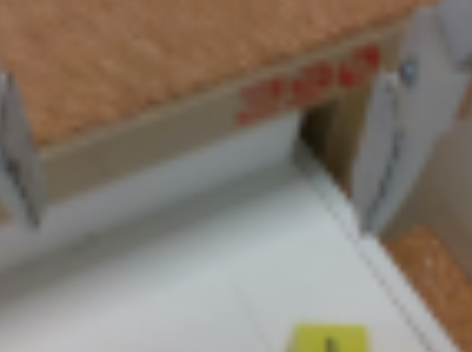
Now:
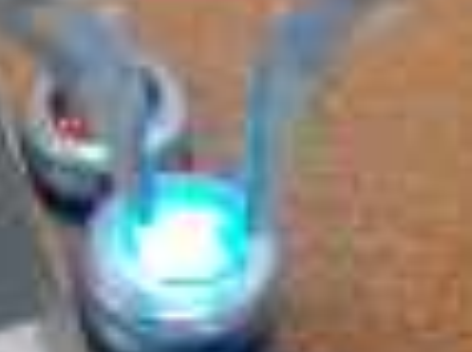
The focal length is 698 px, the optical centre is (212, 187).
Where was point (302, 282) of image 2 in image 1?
out of view
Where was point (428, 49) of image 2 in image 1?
out of view
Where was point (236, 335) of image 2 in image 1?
out of view
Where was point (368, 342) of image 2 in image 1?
out of view
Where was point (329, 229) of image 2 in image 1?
out of view
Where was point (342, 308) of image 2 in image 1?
out of view
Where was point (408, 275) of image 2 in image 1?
out of view
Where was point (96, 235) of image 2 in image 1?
out of view
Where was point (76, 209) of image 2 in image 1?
out of view
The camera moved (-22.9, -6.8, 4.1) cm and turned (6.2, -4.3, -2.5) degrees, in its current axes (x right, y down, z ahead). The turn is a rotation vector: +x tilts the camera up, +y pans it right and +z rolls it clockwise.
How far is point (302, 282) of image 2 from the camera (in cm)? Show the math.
In image 1: out of view, so can't triangulate
Depth by eye ≈ 26.8 cm
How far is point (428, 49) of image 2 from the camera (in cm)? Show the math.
In image 1: out of view, so can't triangulate
Depth by eye ≈ 36.0 cm
